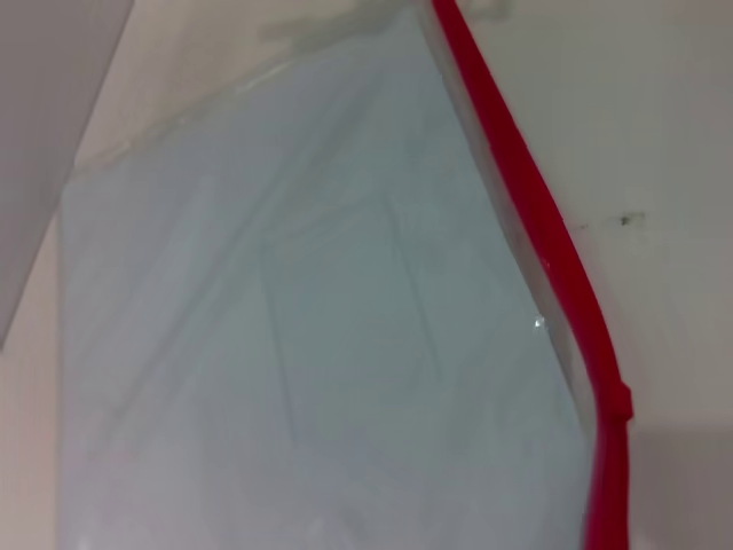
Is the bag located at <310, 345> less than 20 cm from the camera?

no

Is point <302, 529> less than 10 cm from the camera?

no

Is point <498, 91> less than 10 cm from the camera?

no

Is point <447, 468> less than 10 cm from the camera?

no

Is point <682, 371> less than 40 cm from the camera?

yes

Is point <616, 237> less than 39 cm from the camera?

yes

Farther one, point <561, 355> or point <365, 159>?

Between point <561, 355> and point <365, 159>, the object deeper in the scene is point <365, 159>.

